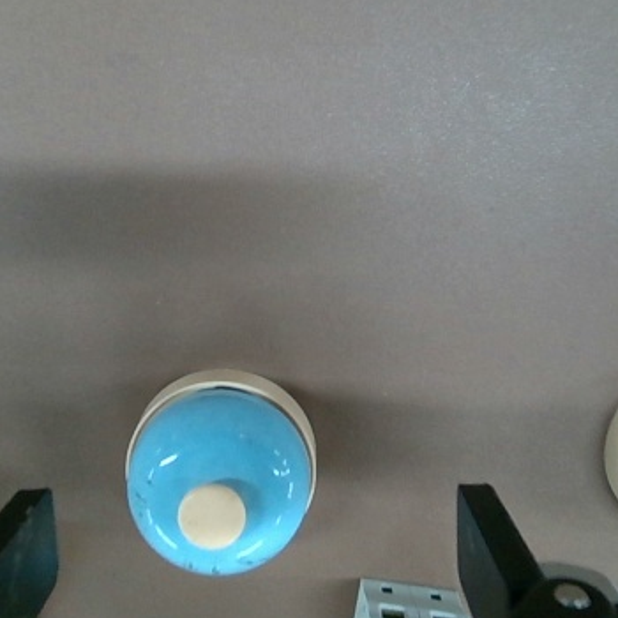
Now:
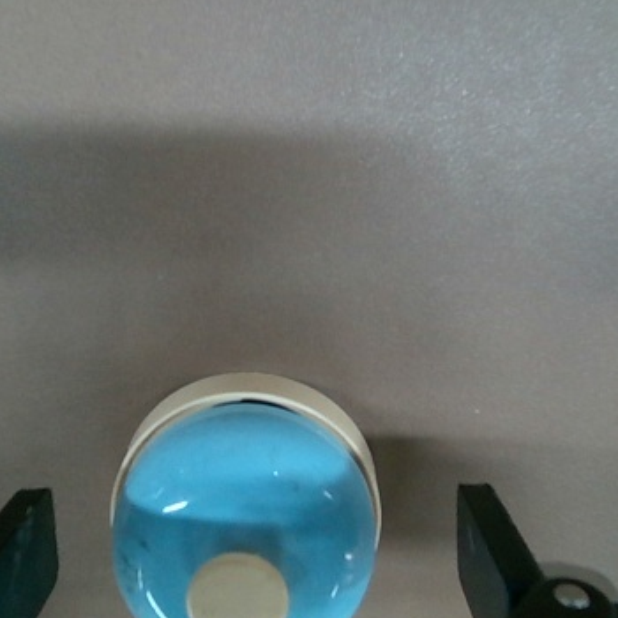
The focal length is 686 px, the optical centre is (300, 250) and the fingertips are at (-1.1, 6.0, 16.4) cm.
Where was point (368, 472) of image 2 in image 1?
[306, 436]
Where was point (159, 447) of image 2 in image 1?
[158, 420]
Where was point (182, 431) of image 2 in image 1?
[174, 410]
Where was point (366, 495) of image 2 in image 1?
[304, 452]
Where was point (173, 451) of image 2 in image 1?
[168, 422]
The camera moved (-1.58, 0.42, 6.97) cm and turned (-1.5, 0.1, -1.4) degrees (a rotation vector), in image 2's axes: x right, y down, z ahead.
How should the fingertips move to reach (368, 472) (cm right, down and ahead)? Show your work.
In image 1: (306, 436)
Lens distortion: small
Corrected for the turn = (306, 436) rotated by (1.5, -0.1, 1.4) degrees = (300, 417)
Shift in x = 300 − 368 = -68 px
Pixels from centre = 300 − 300 = 0 px
Depth = (focal length × move right − pixels from centre × move ahead) ÷ shift = (686 × (-1.58) − 0 × 6.97) ÷ (-68) = (-1083.88 − 0) ÷ (-68) = -1083.88 ÷ (-68) = 15.9 cm
Right of the camera = (x − centre x) × depth ÷ focal length = (368 − 300) × 15.9 ÷ 686 = 1.6 cm
Down from the camera = (y − centre y) × depth ÷ focal length = (472 − 250) × 15.9 ÷ 686 = 5.1 cm
From the fingertips = (right, down, depth) − fingertips = (1.6, 5.1, 15.9) − (-1.1, 6.0, 16.4) = (2.7, -0.9, -0.5) cm
Between the fingers? maybe
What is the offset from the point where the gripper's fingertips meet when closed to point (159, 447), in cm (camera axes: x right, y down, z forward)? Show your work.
In image 1: (158, 420)
Lens distortion: small
Corrected for the turn = (158, 420) rotated by (1.5, -0.1, 1.4) degrees = (154, 398)
Shift in y = 398 − 447 = -49 px
Pixels from centre = 398 − 250 = 148 px
Depth = (focal length × move down − pixels from centre × move ahead) ÷ shift = (686 × 0.42 − 148 × 6.97) ÷ (-49) = (288.12 − 1031.56) ÷ (-49) = -743.44 ÷ (-49) = 15.2 cm
Right of the camera = (x − centre x) × depth ÷ focal length = (159 − 300) × 15.2 ÷ 686 = -3.1 cm
Down from the camera = (y − centre y) × depth ÷ focal length = (447 − 250) × 15.2 ÷ 686 = 4.4 cm
From the fingertips = (right, down, depth) − fingertips = (-3.1, 4.4, 15.2) − (-1.1, 6.0, 16.4) = (-2.0, -1.6, -1.2) cm
Between the fingers? maybe
